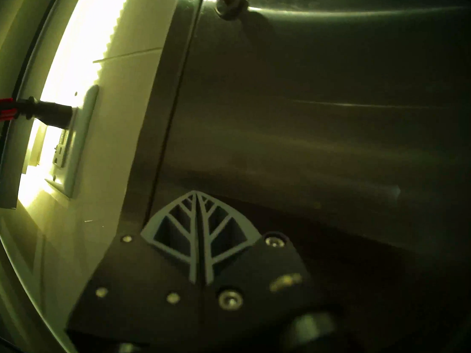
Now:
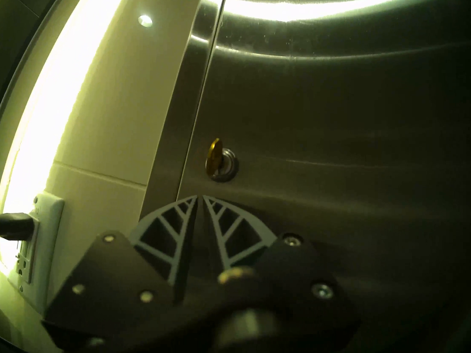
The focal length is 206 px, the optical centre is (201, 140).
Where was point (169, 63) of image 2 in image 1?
out of view
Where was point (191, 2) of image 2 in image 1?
out of view
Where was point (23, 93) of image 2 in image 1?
[67, 11]
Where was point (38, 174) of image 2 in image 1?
[79, 77]
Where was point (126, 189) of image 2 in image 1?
[147, 58]
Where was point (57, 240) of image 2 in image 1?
[91, 121]
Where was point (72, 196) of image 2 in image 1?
[105, 81]
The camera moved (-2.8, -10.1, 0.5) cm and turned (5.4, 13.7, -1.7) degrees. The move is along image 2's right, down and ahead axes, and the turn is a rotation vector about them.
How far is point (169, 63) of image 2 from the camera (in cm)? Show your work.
In image 1: out of view, so can't triangulate
Estimated depth ≈ 19.6 cm
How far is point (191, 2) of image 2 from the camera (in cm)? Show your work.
In image 1: out of view, so can't triangulate
Estimated depth ≈ 21.4 cm
